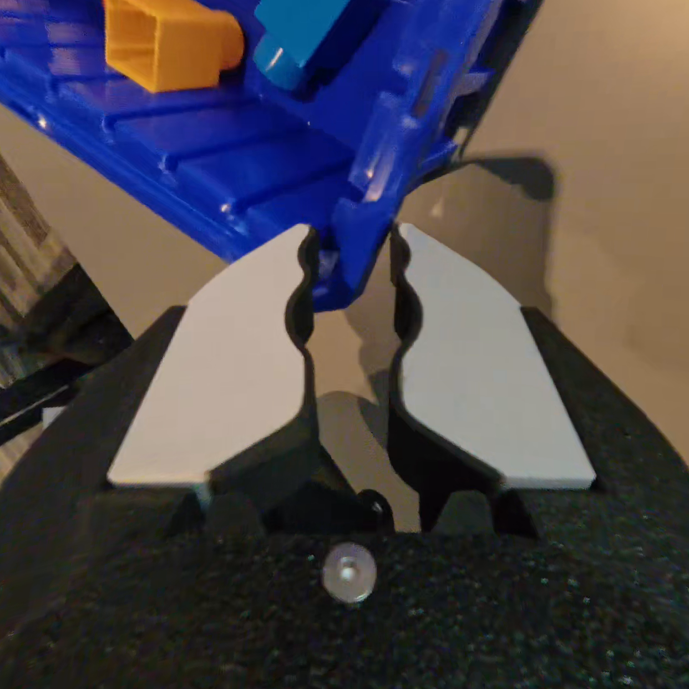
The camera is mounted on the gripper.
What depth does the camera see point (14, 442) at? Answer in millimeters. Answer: 3158 mm
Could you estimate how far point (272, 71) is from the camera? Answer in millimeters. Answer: 177 mm
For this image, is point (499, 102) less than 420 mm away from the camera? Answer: yes
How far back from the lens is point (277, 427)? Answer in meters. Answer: 0.072 m
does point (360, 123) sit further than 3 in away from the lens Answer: yes
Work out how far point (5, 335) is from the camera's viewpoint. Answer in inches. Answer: 97.3 in
